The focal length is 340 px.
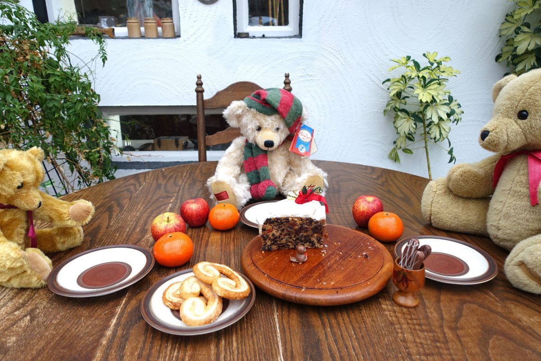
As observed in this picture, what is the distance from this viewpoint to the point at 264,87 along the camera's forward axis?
209cm

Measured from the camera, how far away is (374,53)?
2.02 metres

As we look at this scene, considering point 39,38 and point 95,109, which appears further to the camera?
point 95,109

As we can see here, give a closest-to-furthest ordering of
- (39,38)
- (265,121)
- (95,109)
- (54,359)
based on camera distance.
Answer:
(54,359) < (265,121) < (39,38) < (95,109)

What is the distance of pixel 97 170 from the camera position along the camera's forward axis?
1832mm

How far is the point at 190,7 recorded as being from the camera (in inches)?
76.4

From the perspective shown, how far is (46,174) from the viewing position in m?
2.10

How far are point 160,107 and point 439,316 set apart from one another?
6.54 feet

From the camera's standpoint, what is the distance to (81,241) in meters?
0.91

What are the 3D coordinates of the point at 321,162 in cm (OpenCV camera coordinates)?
(25, -9, 167)

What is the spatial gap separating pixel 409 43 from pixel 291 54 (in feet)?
2.27

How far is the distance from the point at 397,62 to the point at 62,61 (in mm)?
1818

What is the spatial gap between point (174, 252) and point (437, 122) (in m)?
1.72

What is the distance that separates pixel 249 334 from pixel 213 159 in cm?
176

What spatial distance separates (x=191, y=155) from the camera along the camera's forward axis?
94.0 inches

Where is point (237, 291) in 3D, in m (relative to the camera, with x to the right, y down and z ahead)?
(-0.06, 0.21, 0.65)

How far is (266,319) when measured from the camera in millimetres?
651

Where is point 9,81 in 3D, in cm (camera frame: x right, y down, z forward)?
(-105, -39, 137)

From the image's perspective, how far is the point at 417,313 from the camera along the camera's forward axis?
26.0 inches

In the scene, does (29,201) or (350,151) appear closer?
(29,201)

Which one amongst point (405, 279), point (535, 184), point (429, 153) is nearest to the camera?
point (405, 279)

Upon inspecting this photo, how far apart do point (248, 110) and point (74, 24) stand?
119 cm

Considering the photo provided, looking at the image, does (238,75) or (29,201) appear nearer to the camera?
(29,201)
